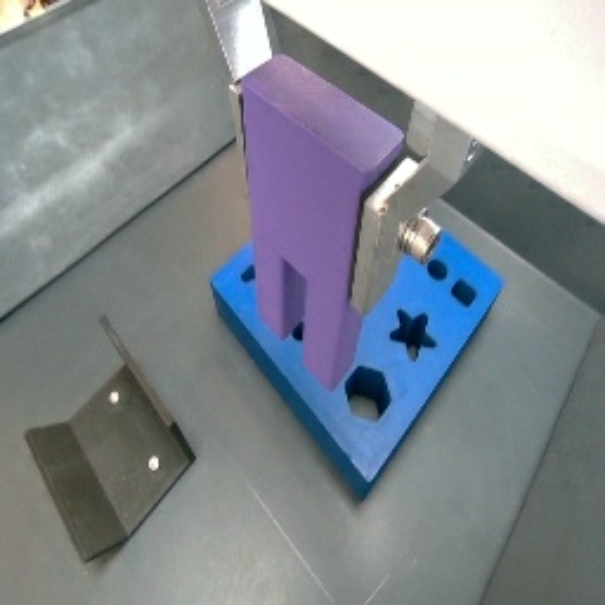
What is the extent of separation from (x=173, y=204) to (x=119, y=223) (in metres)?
0.075

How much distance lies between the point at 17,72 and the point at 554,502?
0.676 meters

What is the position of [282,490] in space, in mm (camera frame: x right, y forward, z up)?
(-13, 353, -135)

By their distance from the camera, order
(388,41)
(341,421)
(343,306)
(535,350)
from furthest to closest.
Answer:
(535,350), (341,421), (343,306), (388,41)

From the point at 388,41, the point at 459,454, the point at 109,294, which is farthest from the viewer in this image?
the point at 109,294

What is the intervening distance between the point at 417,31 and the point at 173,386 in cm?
38.5

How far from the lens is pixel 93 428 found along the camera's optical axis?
37.7 cm

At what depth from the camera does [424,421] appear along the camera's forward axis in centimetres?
38.0

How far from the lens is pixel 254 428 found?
0.381 metres

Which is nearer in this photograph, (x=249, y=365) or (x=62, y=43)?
(x=249, y=365)

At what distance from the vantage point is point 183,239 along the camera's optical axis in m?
0.498

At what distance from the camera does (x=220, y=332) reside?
1.421ft

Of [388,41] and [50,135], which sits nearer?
[388,41]

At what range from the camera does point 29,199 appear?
1.493ft

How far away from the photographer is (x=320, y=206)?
0.123 meters

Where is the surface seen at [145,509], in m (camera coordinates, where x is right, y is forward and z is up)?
(-0.140, 0.342, -0.145)

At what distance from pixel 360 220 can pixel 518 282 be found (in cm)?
42.3

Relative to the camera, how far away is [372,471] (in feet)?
1.018

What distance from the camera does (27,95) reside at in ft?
1.490

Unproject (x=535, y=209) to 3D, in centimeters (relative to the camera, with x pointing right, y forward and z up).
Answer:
(29.0, 44.1, 8.5)

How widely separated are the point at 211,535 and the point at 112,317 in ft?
0.764

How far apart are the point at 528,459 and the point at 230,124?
20.36 inches

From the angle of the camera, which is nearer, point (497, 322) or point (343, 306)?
point (343, 306)
